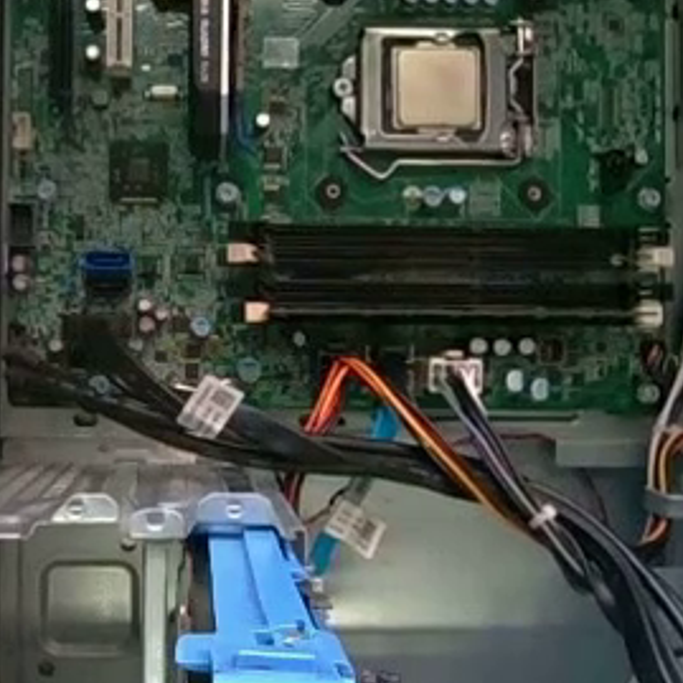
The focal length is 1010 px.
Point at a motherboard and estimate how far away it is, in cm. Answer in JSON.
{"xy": [336, 19], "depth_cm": 37.3}
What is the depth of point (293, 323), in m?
0.367
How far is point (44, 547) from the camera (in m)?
0.382
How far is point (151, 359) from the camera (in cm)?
36.9
